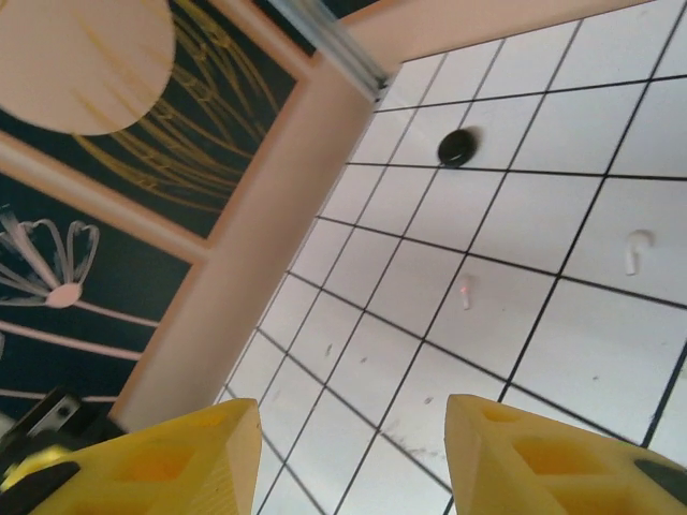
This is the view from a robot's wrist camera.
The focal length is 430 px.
Which object, the spot at pixel (198, 97) or the black puck at (461, 146), has more distance to the camera? Answer: The spot at pixel (198, 97).
How much farther off is the spot at pixel (31, 278) than the earbuds at (464, 293)? Answer: About 0.138 m.
how far is it the tiled worktop at (558, 193) to the black puck at (461, 146) Answer: About 0.140 m.
